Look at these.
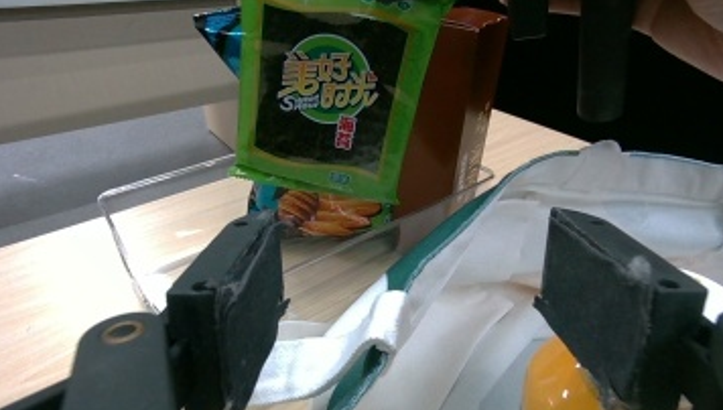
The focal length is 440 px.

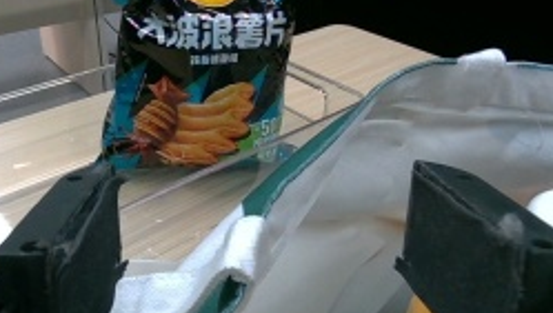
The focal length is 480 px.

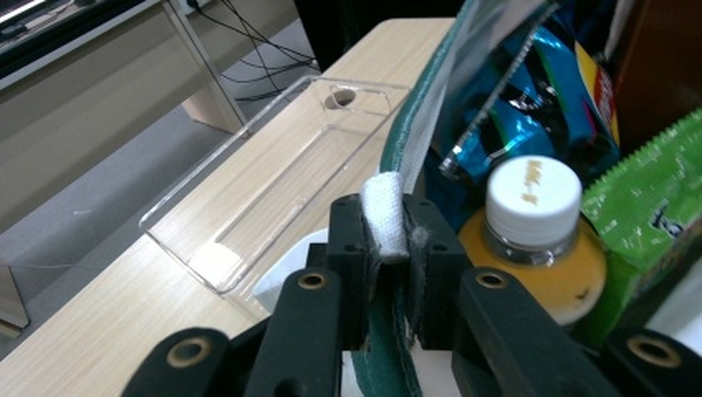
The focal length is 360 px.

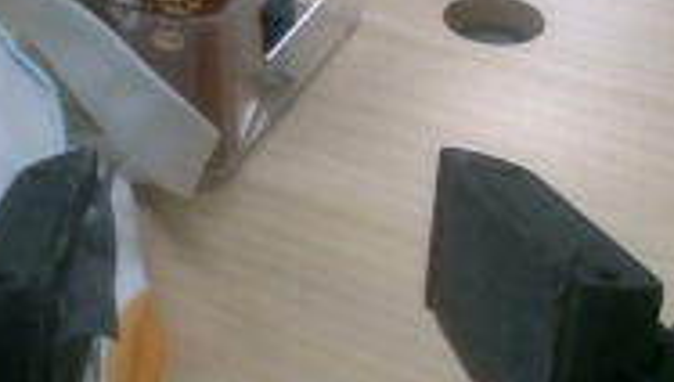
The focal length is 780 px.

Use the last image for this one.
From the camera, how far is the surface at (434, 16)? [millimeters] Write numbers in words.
Four hundred eighteen millimetres
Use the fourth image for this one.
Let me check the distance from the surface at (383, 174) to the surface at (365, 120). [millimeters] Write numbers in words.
Thirty-five millimetres
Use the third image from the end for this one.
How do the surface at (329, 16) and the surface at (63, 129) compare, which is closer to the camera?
The surface at (63, 129)
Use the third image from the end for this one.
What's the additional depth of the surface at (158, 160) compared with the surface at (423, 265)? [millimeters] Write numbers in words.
Two hundred fifty-one millimetres
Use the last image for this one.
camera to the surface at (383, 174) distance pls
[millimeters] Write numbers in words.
Three hundred twenty-six millimetres
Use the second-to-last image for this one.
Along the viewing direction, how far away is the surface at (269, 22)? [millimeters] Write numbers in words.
One thousand six hundred forty-nine millimetres
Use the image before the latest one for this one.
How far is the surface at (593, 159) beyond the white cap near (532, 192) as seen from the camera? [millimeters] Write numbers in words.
Twenty-four millimetres
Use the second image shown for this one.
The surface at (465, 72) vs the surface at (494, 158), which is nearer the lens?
The surface at (465, 72)
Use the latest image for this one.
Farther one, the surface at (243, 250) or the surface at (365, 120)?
The surface at (365, 120)
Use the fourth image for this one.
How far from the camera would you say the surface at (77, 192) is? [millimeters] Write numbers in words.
Eighty-eight millimetres
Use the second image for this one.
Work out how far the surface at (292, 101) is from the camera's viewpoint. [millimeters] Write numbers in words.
Five hundred three millimetres
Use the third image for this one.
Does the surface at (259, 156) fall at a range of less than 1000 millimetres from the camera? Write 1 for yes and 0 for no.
1
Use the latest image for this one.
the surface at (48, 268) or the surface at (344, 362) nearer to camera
The surface at (48, 268)
